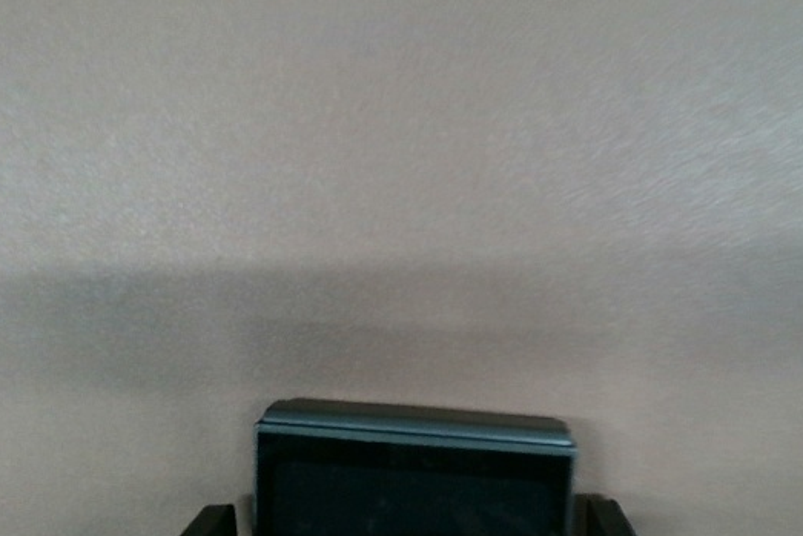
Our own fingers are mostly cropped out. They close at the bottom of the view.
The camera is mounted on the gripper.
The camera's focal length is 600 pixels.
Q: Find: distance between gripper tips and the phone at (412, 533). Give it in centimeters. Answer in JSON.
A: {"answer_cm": 3.2}
